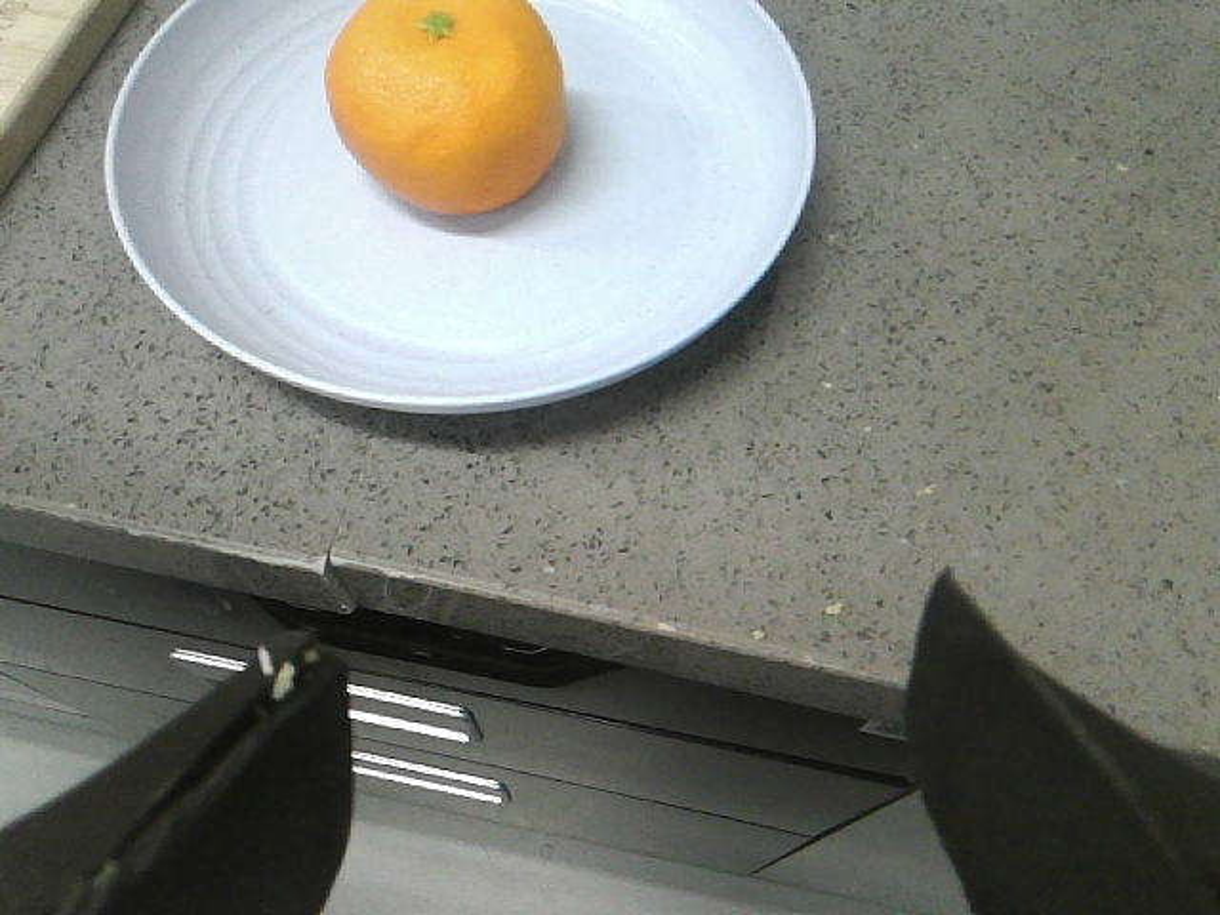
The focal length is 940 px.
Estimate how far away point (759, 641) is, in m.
0.253
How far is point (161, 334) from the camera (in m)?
0.302
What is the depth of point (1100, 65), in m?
0.368
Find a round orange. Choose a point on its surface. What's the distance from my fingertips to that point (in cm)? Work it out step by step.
Where the fingertips would meet: at (628, 692), depth ~ 11.7 cm
Round orange: at (443, 86), depth ~ 27.5 cm
Ahead = object depth - fingertip depth = 27.5 - 11.7 = 15.8 cm
Right of the fingertips ~ -5.0 cm
Down from the fingertips ~ -13.3 cm
Total distance = sqrt(ahead**2 + right**2 + down**2) = sqrt(15.8**2 + (-5.0)**2 + (-13.3)**2) = 21.2 cm
